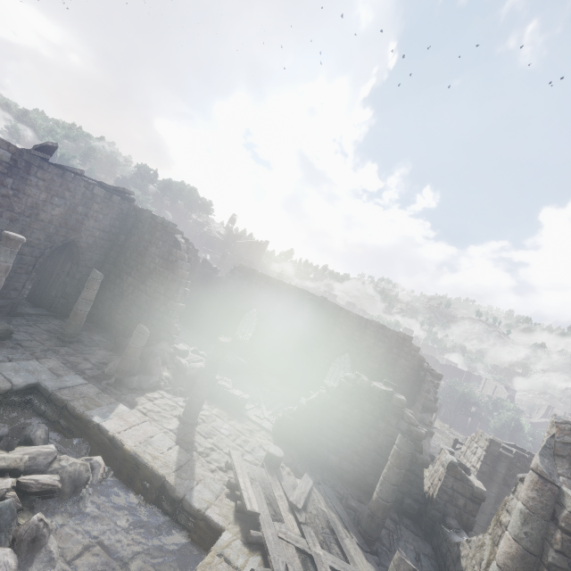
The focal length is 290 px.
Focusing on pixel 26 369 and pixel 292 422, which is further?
pixel 292 422

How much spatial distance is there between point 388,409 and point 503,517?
15.1 ft

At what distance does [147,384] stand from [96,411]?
10.3 ft

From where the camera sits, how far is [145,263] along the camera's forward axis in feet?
51.2

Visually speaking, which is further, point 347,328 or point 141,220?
point 347,328

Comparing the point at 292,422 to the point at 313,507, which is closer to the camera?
the point at 313,507

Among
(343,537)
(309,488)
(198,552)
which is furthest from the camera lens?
(309,488)

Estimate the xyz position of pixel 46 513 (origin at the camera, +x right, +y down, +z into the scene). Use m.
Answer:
(-4.74, 4.53, 5.68)

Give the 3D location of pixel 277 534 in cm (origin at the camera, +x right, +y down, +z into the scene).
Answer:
(-18, 589, 674)

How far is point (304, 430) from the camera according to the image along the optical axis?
39.7 ft

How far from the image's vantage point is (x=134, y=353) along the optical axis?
11.5m

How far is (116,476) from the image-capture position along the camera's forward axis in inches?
289

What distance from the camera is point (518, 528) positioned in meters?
5.71

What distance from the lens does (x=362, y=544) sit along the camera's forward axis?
8.01 meters

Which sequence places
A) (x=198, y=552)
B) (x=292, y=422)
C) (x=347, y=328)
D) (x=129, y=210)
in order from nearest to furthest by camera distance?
(x=198, y=552), (x=292, y=422), (x=129, y=210), (x=347, y=328)

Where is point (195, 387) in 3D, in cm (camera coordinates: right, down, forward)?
(-333, 380, 1061)

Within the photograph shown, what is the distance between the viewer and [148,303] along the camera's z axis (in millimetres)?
15102

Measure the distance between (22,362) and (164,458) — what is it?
5792 millimetres

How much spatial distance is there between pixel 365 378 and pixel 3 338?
14.0 metres

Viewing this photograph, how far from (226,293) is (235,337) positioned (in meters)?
3.84

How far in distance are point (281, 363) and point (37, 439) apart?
52.7 feet

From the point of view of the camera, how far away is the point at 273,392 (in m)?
17.9

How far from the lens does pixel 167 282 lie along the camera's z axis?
15.0 metres
